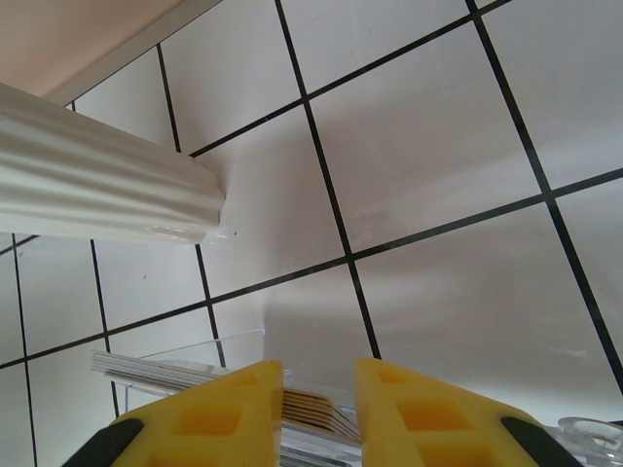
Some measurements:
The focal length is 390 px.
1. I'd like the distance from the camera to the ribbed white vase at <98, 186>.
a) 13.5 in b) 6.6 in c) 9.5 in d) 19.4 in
b)
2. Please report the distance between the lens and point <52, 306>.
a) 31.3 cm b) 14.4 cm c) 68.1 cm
a)
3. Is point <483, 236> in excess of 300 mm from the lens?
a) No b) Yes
a)
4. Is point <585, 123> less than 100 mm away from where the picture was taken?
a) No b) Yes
a)
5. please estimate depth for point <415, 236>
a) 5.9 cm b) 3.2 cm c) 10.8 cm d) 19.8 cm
d)
